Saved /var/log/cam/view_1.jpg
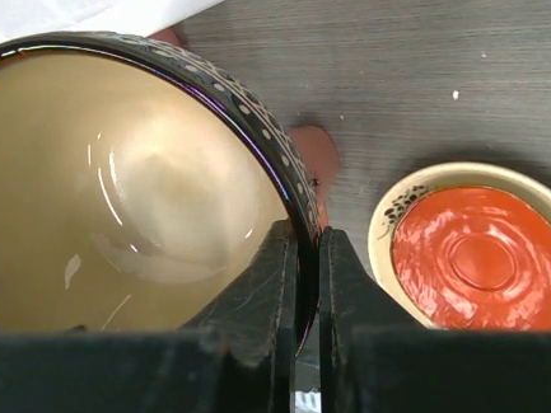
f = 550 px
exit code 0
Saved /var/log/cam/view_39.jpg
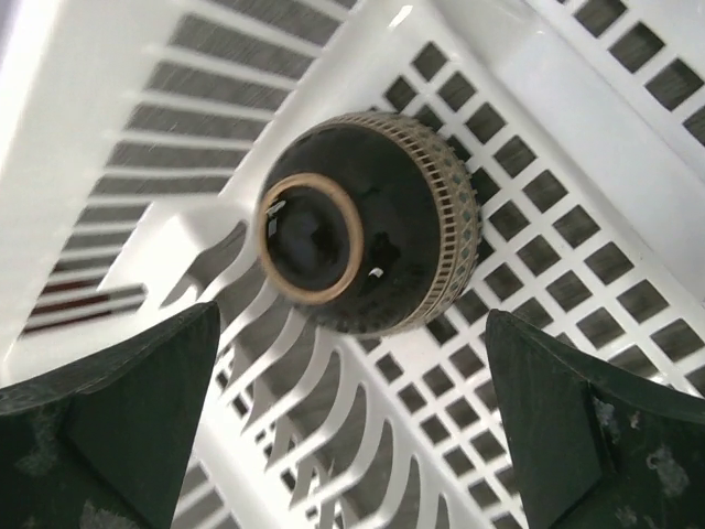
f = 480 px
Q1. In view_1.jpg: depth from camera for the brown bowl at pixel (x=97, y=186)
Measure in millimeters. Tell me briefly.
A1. Estimated at 172 mm.

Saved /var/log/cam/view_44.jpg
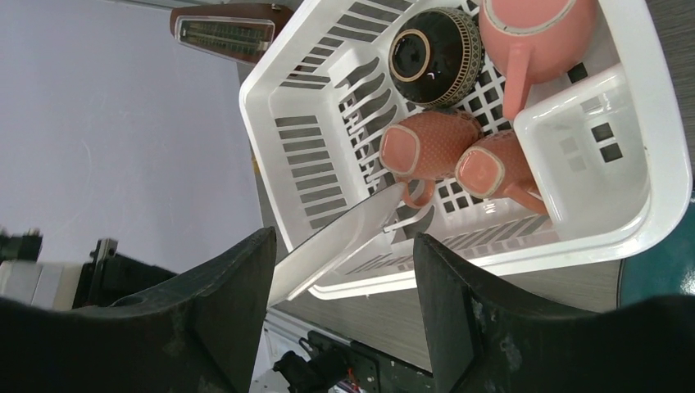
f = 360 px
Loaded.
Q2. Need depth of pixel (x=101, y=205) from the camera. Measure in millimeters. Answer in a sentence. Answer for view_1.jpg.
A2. I'd estimate 174 mm.

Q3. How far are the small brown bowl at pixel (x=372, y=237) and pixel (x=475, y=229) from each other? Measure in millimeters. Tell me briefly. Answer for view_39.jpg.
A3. Roughly 51 mm.

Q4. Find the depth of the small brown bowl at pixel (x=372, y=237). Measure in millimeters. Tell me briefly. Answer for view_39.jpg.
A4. 187 mm or so.

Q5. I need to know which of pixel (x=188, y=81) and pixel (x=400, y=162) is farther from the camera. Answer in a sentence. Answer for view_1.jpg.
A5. Pixel (x=400, y=162) is deeper.

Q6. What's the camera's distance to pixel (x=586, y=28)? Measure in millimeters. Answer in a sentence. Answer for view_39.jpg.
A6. Pixel (x=586, y=28) sits about 187 mm away.

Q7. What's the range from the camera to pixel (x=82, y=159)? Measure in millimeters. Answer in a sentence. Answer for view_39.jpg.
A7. I'd estimate 192 mm.

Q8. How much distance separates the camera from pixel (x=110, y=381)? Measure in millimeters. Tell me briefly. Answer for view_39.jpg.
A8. Somewhere near 87 mm.

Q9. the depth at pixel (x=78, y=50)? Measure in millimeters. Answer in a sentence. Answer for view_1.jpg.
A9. It's 122 mm away.

